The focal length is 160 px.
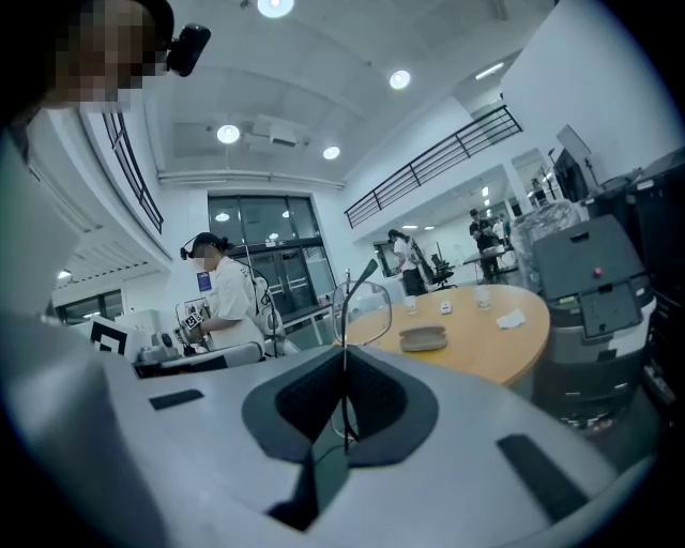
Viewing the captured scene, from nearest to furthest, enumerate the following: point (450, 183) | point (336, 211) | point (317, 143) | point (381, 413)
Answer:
point (381, 413)
point (450, 183)
point (317, 143)
point (336, 211)

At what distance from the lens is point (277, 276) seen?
4.553 meters

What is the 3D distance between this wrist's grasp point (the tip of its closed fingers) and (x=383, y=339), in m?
0.645

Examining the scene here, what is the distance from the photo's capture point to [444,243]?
526.2cm

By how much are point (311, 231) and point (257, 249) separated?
76.91 inches

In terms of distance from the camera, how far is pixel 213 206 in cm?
375.7

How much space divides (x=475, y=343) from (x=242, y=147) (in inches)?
225.76

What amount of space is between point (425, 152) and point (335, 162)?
10.134ft

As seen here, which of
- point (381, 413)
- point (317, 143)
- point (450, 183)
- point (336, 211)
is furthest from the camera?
point (336, 211)

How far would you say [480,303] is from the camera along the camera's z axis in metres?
0.555

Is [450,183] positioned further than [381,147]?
No

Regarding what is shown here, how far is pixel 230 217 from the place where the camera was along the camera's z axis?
402.6 centimetres

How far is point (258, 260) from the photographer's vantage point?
433.1cm

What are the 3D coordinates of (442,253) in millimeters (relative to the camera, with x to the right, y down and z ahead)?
(3587, -509, 5379)

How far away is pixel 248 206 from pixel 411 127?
5.286 meters

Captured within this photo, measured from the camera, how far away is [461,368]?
1.040 feet

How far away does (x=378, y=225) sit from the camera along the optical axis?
16.399 feet

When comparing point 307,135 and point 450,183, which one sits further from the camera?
point 307,135

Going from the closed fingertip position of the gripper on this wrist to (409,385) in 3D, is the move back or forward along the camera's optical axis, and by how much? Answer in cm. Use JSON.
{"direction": "back", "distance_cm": 4.9}

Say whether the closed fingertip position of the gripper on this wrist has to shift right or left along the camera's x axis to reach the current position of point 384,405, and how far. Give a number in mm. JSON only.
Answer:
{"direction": "right", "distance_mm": 26}

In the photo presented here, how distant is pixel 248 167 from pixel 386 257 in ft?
19.733

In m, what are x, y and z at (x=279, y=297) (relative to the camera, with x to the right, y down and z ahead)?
(-1.876, 0.870, 4.448)

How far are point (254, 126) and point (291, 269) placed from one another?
4060 mm

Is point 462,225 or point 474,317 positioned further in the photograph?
point 462,225

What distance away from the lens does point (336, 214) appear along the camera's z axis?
5.829 metres

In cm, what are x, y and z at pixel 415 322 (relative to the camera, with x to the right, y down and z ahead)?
(34.3, 26.8, 71.8)

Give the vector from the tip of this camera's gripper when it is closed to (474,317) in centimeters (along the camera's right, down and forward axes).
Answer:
(52.8, 14.9, 42.3)
